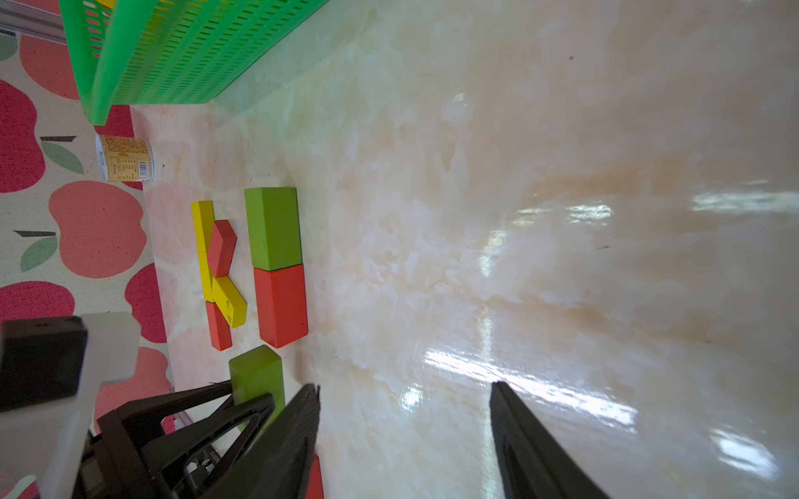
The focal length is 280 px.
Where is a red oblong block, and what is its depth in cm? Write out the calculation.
Location: (220, 329)
Opposite edges: (215, 304), (223, 350)
Size in the image = √((223 − 215)² + (350 − 304)²) = 47 px
Actual size ≈ 5.8 cm
Depth = focal length × actual size ÷ size in the image = 280 × 5.8 ÷ 47 = 34.6 cm
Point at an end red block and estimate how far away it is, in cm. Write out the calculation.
Location: (279, 285)
Opposite edges: (278, 270), (284, 345)
Size in the image = √((284 − 278)² + (345 − 270)²) = 75 px
Actual size ≈ 5.9 cm
Depth = focal length × actual size ÷ size in the image = 280 × 5.9 ÷ 75 = 22.0 cm
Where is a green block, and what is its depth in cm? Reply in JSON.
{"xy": [273, 213], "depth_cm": 21.8}
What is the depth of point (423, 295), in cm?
16.8
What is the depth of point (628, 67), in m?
0.102
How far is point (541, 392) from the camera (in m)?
0.133
